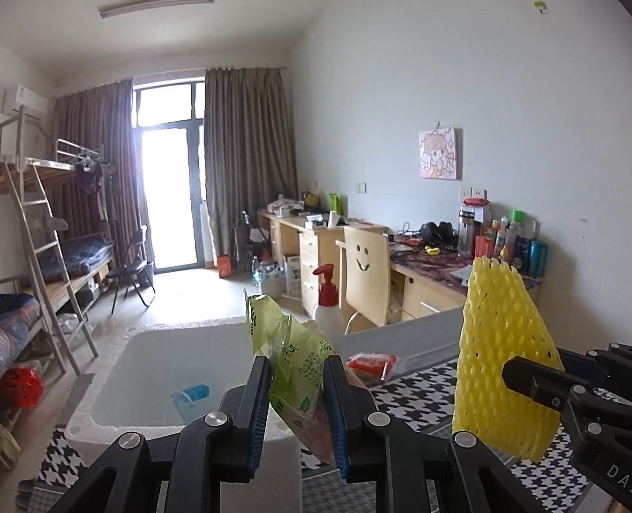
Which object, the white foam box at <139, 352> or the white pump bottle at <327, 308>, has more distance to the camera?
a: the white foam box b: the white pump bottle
b: the white pump bottle
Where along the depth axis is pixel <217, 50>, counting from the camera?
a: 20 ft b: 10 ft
b: 10 ft
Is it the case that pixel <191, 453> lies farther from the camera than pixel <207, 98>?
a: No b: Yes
a: No
